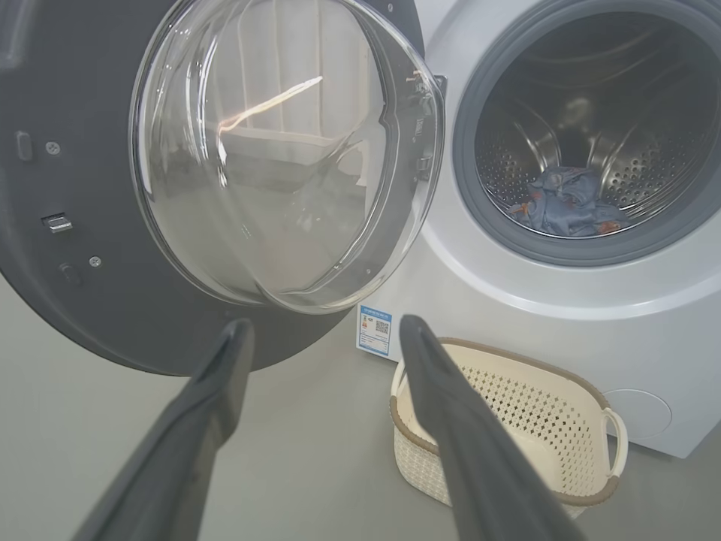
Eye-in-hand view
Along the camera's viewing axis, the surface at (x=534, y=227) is 61.5 centimetres out.
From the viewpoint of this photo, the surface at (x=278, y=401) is 68.8 centimetres away.
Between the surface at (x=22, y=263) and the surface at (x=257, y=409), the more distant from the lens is the surface at (x=257, y=409).
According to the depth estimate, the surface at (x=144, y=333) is 28.2 centimetres from the camera.
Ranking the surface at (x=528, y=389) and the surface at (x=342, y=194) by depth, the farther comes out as the surface at (x=528, y=389).
